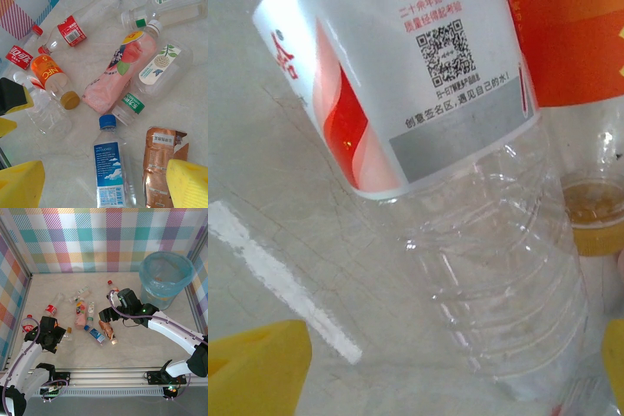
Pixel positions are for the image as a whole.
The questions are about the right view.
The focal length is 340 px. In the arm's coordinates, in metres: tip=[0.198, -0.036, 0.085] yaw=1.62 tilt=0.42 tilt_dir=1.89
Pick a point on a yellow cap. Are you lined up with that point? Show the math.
Yellow cap: at (607, 238)
Where the gripper would land: (393, 240)
Offset right in the image ≈ 0.078 m
Offset up in the image ≈ 0.005 m
Image right, in the arm's axes = (cos(yaw), sin(yaw)) = (cos(1.62), sin(1.62)) = (-0.049, 0.999)
Image up, in the arm's axes = (-sin(yaw), cos(yaw)) = (-0.999, -0.049)
Move = offset right * image right + offset up * image up = 0.078 * (-0.049, 0.999) + 0.005 * (-0.999, -0.049) = (-0.009, 0.078) m
New position = tip + move = (0.198, -0.036) + (-0.009, 0.078) = (0.189, 0.042) m
Length of the move = sqrt((-0.009)^2 + 0.078^2) = 0.079 m
Lined up (within 0.02 m)? 0.079 >= 0.02, so no
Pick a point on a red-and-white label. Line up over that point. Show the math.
Red-and-white label: at (441, 164)
Where the gripper would land: (393, 240)
Offset right in the image ≈ -0.001 m
Offset up in the image ≈ 0.047 m
Image right, in the arm's axes = (cos(yaw), sin(yaw)) = (cos(1.62), sin(1.62)) = (-0.049, 0.999)
Image up, in the arm's axes = (-sin(yaw), cos(yaw)) = (-0.999, -0.049)
Move = offset right * image right + offset up * image up = -0.001 * (-0.049, 0.999) + 0.047 * (-0.999, -0.049) = (-0.047, -0.003) m
New position = tip + move = (0.198, -0.036) + (-0.047, -0.003) = (0.151, -0.039) m
Length of the move = sqrt((-0.047)^2 + (-0.003)^2) = 0.047 m
Lined up already (within 0.02 m)? 0.047 >= 0.02, so no
